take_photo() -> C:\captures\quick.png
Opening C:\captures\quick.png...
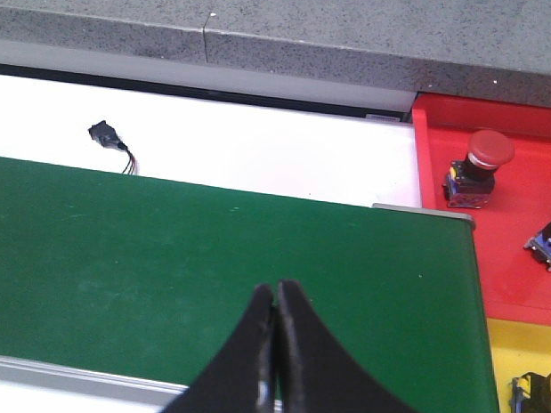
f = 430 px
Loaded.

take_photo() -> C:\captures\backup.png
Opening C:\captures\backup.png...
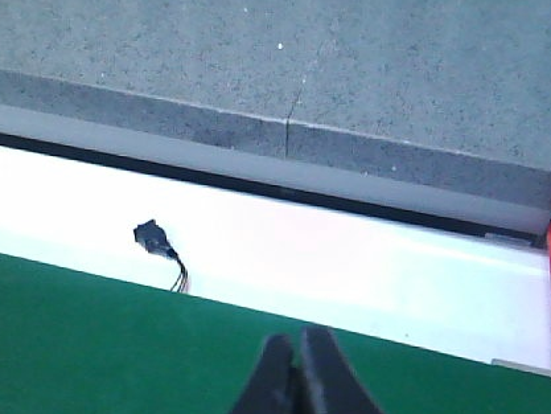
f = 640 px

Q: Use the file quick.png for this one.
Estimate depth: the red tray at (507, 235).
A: around 15.6 inches
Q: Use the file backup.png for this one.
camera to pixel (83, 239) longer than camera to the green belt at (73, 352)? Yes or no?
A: yes
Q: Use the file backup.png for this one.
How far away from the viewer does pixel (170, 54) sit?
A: around 22.4 inches
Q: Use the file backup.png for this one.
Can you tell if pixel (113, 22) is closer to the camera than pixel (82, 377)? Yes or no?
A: no
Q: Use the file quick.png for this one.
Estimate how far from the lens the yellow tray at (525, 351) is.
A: around 13.1 inches
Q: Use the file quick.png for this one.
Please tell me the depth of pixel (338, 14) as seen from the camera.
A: around 17.4 inches
